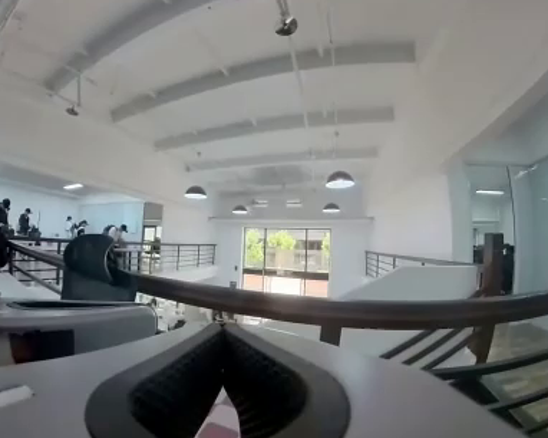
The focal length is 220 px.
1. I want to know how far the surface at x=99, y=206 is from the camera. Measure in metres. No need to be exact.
4.1 m
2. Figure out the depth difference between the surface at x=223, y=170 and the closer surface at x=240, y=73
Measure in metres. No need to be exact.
2.7 m
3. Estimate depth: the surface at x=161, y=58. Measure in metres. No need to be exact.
2.4 m
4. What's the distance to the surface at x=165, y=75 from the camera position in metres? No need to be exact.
2.7 m
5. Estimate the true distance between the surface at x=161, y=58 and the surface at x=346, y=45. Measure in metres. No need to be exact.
2.6 m
